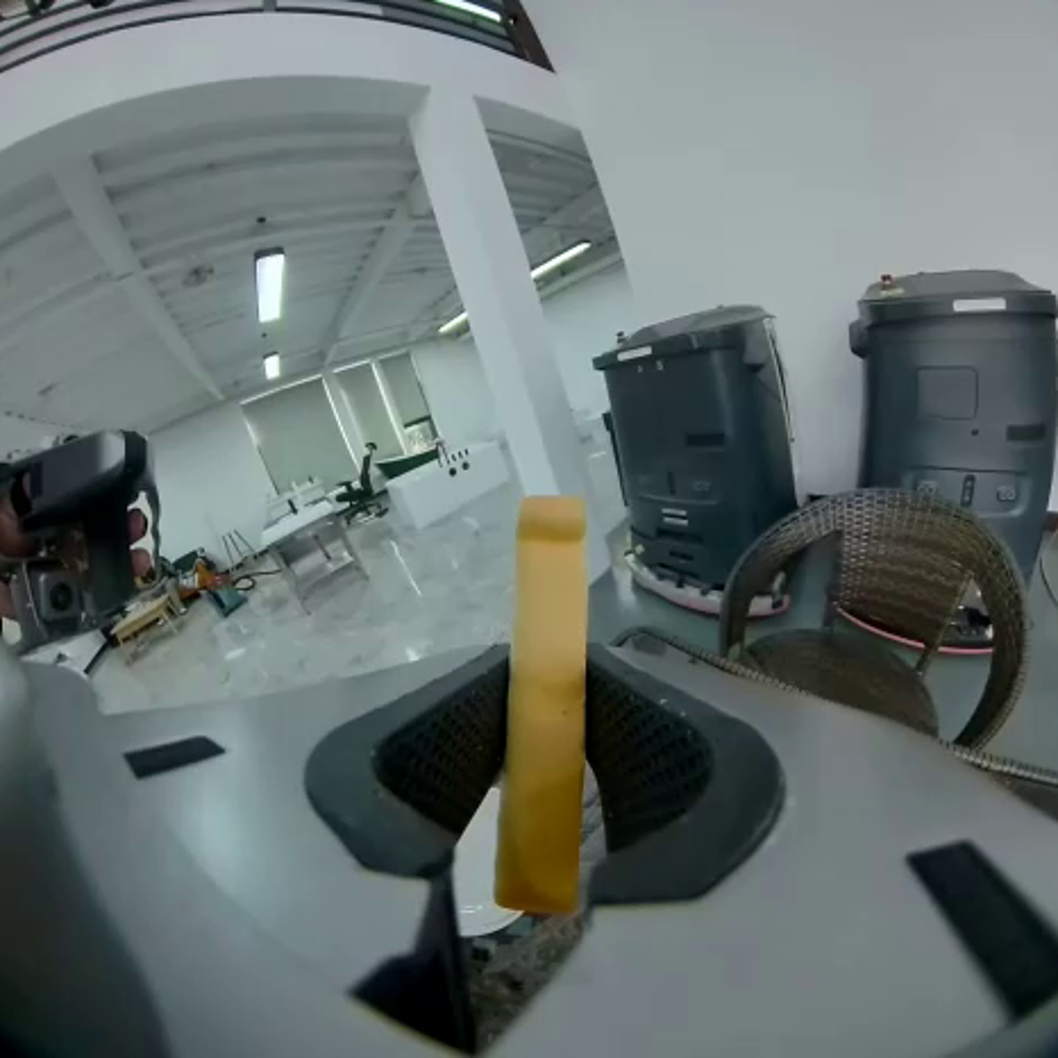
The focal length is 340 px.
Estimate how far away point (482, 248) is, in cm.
111.4
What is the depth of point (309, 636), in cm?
223.7
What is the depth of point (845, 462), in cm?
131.4
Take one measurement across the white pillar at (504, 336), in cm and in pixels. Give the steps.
Real size ≈ 28.7 cm
Endpoints: (476, 345), (544, 324)
Size in the image = sqrt((544 - 476)^2 + (345 - 324)^2) = 71 px
